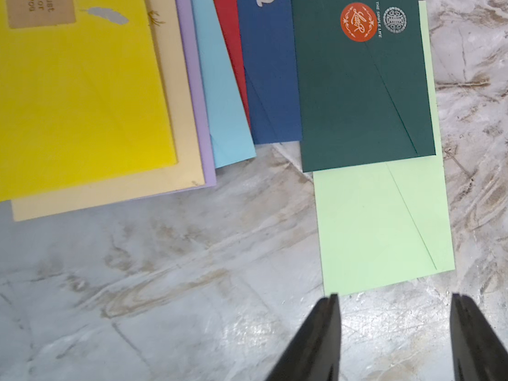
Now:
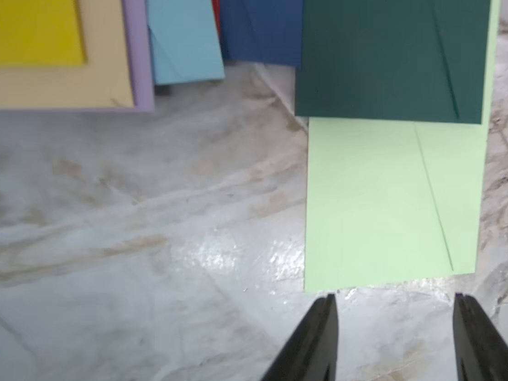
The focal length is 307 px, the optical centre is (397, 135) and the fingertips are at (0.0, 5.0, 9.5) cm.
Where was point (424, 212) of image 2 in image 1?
[405, 226]
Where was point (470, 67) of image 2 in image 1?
[419, 117]
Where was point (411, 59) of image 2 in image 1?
[376, 120]
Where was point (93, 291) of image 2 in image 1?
[183, 314]
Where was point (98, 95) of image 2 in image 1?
[184, 180]
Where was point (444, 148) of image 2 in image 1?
[411, 177]
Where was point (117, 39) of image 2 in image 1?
[193, 145]
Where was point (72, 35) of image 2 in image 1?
[169, 146]
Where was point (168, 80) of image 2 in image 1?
[222, 164]
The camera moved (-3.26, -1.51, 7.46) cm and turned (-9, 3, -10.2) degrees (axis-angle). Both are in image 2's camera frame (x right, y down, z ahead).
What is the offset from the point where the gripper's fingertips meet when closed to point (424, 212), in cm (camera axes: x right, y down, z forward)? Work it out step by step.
Match in image 1: (405, 226)
Lens distortion: small
Corrected for the turn = (405, 226) rotated by (9, -3, 10.2) degrees = (377, 174)
Disparity in x = 377 − 424 = -47 px
Pixels from centre = 377 − 397 = -20 px
Depth = (focal length × move right − pixels from centre × move ahead) / disparity = (307 × (-3.26) − (-20) × 7.46) / (-47) = (-1000.82 − (-149.2)) / (-47) = -851.62 / (-47) = 18.1 cm
Right of the camera ≈ 1.6 cm
Down from the camera ≈ 4.3 cm
Offset = (right, down, depth) − fingertips = (1.6, 4.3, 18.1) − (0.0, 5.0, 9.5) = (1.6, -0.7, 8.6) cm
Would the fingertips close on that exact spot? no
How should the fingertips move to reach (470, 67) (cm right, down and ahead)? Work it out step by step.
Match in image 1: (419, 117)
Lens distortion: small
Corrected for the turn = (419, 117) rotated by (9, -3, 10.2) degrees = (410, 71)
Disparity in x = 410 − 470 = -60 px
Pixels from centre = 410 − 397 = 13 px
Depth = (focal length × move right − pixels from centre × move ahead) / disparity = (307 × (-3.26) − 13 × 7.46) / (-60) = (-1000.82 − 96.98) / (-60) = -1097.8 / (-60) = 18.3 cm
Right of the camera ≈ 4.3 cm
Down from the camera ≈ -3.8 cm
Offset = (right, down, depth) − fingertips = (4.3, -3.8, 18.3) − (0.0, 5.0, 9.5) = (4.3, -8.8, 8.8) cm
Would the fingertips close on that exact spot? no
